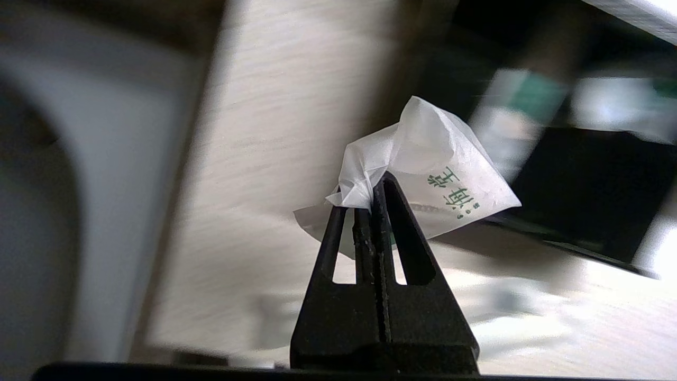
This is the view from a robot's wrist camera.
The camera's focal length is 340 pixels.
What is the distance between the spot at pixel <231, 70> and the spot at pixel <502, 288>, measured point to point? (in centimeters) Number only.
25.7
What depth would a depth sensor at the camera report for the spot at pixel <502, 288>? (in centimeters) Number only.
27.1
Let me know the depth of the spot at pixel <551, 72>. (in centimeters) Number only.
23.9
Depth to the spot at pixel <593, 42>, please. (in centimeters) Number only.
22.9
